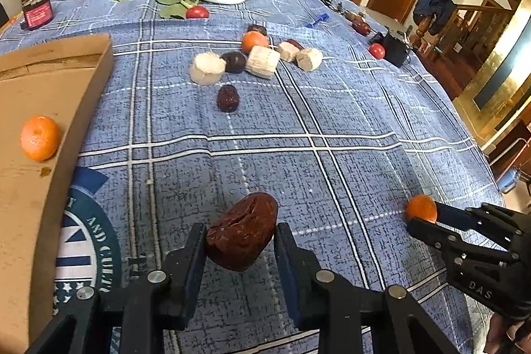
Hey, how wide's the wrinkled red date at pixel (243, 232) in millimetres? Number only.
25
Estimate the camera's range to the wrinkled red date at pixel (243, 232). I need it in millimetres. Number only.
107
